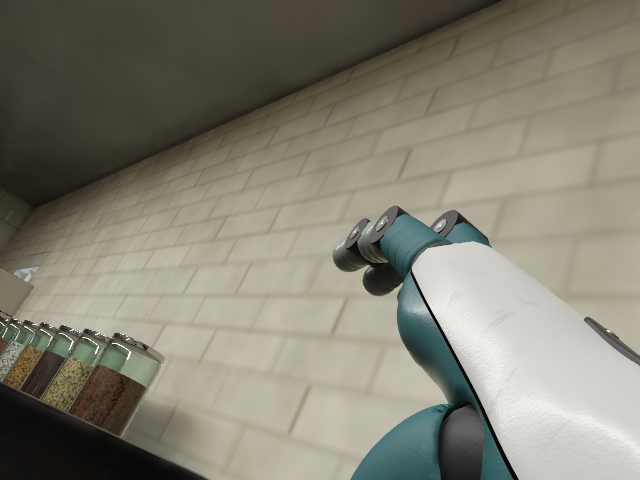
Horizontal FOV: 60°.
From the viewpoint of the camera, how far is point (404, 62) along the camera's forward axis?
136.1cm

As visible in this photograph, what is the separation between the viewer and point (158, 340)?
138.0 centimetres

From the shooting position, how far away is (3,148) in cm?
331.6

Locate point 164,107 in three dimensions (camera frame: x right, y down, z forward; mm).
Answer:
(-606, -517, 2170)

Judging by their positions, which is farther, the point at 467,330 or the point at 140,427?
the point at 140,427

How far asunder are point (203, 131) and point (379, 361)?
160.6cm

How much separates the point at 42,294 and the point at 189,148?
954 mm

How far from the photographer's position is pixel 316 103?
1592mm

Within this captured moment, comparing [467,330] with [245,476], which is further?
[245,476]

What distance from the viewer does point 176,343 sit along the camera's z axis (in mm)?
1304

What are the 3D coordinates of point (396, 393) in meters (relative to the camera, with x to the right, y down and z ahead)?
(0.106, 0.212, 0.768)

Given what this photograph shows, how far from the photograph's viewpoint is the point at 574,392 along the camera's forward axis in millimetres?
81

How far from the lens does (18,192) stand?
397.5 centimetres

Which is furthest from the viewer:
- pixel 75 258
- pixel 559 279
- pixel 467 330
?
pixel 75 258

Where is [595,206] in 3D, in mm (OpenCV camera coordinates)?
(359, -44, 726)

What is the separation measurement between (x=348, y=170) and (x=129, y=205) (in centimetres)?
140.3

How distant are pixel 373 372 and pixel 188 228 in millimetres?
1028

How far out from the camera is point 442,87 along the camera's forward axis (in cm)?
116.8

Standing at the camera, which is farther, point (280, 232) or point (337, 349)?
point (280, 232)

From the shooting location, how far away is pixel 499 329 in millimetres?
101

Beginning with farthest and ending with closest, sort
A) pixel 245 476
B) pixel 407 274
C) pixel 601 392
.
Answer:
pixel 245 476
pixel 407 274
pixel 601 392

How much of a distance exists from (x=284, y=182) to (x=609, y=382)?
4.458 feet

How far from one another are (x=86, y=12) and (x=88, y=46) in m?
0.188
